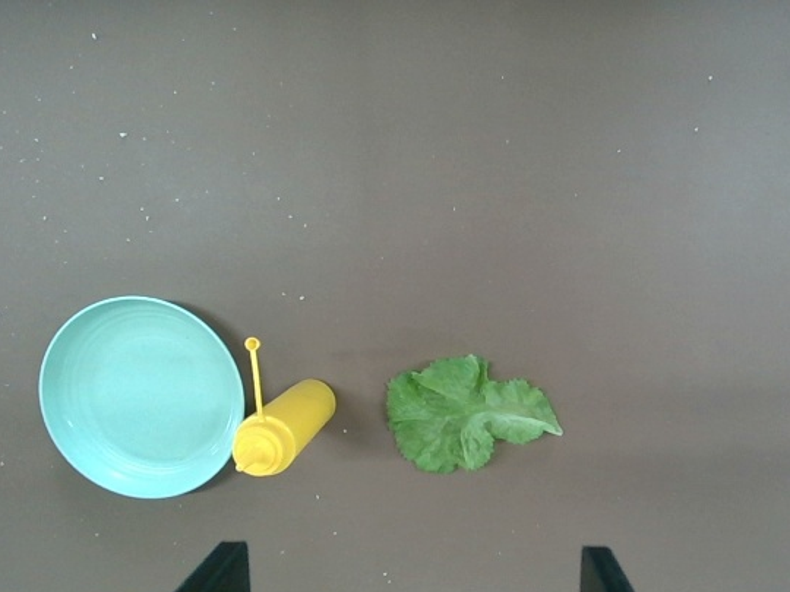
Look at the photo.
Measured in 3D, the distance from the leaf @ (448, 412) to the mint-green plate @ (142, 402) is 30 cm.
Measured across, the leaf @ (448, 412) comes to 14 cm.
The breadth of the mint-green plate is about 20 cm.
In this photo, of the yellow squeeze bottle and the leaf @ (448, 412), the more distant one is the leaf.
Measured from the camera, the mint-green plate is 56 cm away.
